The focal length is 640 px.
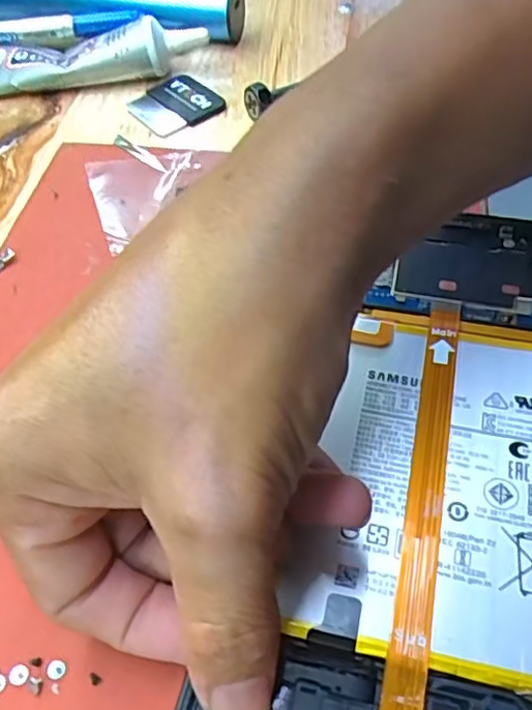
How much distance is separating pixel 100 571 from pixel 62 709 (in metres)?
0.040

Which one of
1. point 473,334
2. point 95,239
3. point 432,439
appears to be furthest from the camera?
point 95,239

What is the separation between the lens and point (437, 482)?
0.190m

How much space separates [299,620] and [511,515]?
0.067 m

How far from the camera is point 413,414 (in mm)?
205

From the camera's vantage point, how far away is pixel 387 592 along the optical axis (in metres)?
0.171

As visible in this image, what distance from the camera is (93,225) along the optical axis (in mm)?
273

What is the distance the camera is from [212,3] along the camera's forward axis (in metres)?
0.365

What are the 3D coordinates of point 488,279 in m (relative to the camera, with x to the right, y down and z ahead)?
(0.082, -0.028, 0.239)

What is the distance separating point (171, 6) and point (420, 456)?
1.001 feet

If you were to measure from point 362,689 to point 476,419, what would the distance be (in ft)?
0.291

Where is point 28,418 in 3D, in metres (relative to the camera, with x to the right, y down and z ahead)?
(-0.047, 0.013, 0.129)

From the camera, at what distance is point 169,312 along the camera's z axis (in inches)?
4.84

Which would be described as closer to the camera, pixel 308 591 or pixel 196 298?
pixel 196 298

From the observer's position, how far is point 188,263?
12.5 centimetres

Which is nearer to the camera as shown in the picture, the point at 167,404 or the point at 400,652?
the point at 167,404

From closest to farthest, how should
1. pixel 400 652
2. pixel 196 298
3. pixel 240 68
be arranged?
pixel 196 298 < pixel 400 652 < pixel 240 68

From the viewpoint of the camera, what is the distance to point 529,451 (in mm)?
195

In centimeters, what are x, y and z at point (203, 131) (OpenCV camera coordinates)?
(-3.1, -11.1, 32.6)

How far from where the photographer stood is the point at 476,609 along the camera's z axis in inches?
6.57

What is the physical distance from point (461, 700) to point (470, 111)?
5.50 inches

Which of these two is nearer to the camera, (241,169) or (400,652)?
(241,169)
